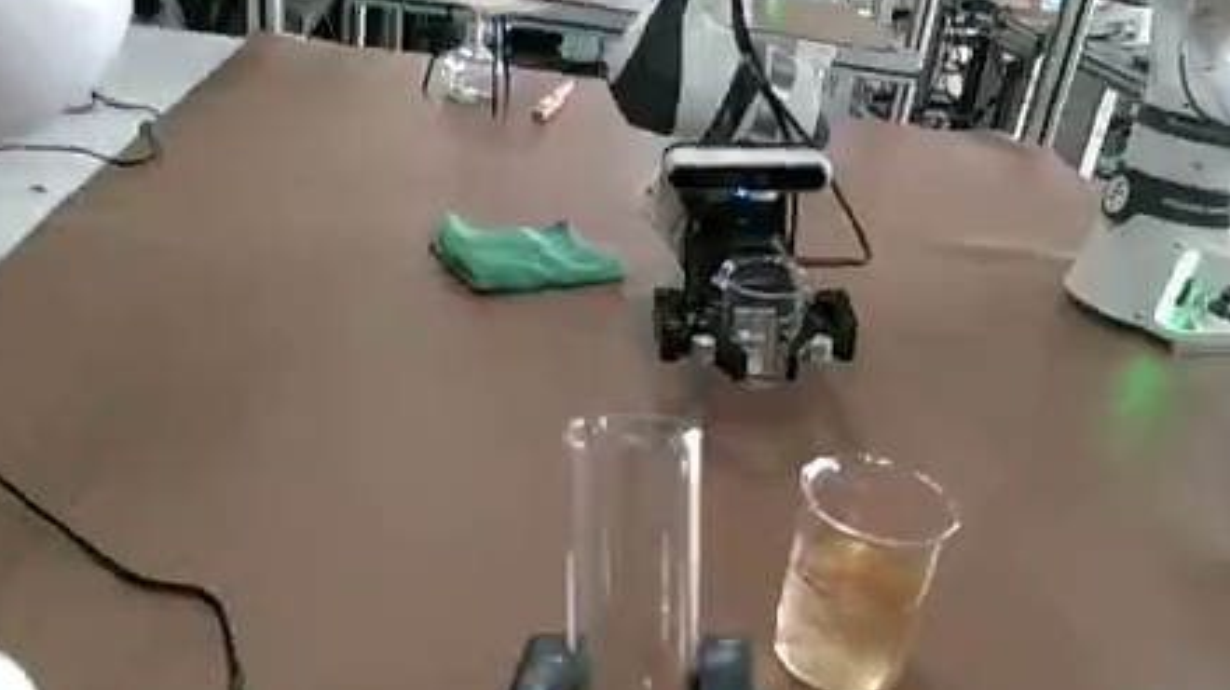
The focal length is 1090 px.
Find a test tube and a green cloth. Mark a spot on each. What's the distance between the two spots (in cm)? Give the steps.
Test tube: at (635, 465), depth ≈ 14.6 cm
Green cloth: at (524, 258), depth ≈ 92.6 cm
Offset across the image ≈ 16.7 cm
Depth offset = 92.6 - 14.6 = 78.0 cm
Distance = sqrt(offset across the image^2 + depth offset^2) = sqrt(16.7^2 + 78.0^2) = 79.8 cm
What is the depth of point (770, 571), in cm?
61.5
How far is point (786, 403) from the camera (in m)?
0.80
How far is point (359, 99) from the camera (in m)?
1.32
